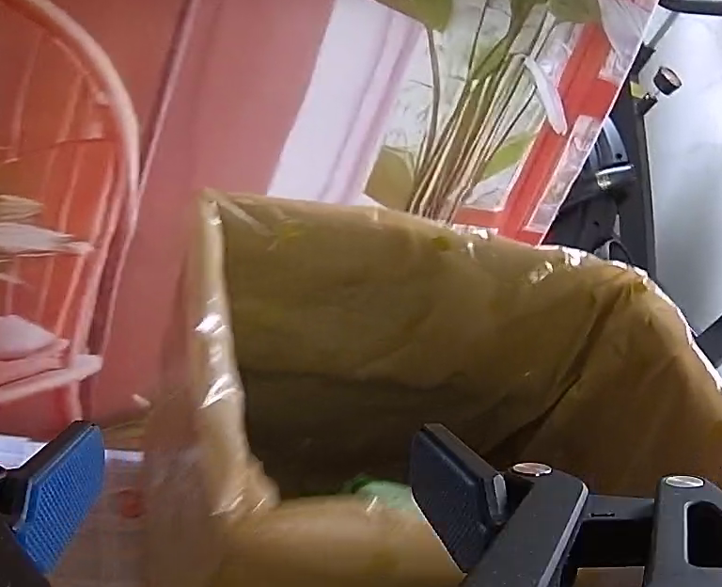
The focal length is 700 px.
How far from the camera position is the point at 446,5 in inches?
19.84

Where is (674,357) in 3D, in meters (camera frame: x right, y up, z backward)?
(0.192, -0.040, -0.397)

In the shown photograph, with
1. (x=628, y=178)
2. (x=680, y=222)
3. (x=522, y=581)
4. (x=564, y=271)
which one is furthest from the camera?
(x=680, y=222)

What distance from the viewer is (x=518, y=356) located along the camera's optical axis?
45.2 cm

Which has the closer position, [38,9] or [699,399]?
[38,9]

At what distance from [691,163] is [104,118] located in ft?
4.557

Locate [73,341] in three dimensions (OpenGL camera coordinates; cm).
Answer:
(-23.1, -4.0, -53.5)

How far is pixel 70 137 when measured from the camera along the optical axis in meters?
0.408

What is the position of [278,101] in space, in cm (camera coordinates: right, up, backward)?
(-5.6, 13.6, -48.1)

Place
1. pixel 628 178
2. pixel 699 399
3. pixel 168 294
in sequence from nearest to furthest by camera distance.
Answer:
pixel 699 399 < pixel 168 294 < pixel 628 178

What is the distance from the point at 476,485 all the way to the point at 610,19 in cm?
62.4

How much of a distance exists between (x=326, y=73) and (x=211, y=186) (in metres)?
0.118

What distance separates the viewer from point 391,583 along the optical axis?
0.740 ft

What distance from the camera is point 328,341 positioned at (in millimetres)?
414

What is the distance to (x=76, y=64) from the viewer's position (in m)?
0.375

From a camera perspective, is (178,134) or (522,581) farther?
(178,134)

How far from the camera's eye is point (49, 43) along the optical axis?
35.6 centimetres

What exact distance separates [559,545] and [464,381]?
38.0 cm

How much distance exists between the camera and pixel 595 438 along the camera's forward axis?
0.453 m

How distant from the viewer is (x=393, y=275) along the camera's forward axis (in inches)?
15.64

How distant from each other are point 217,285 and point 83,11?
0.197 m

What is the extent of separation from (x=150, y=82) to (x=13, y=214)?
127 mm

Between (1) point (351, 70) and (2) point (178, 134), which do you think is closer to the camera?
(2) point (178, 134)
